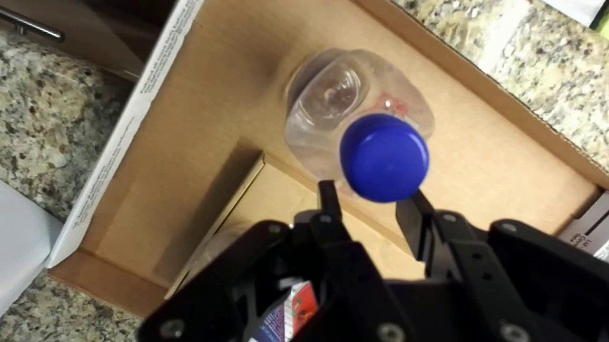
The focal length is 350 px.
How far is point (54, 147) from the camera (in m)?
0.295
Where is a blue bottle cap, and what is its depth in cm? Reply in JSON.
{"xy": [383, 146], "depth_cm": 11.8}
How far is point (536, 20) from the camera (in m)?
0.283
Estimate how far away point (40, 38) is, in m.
0.298
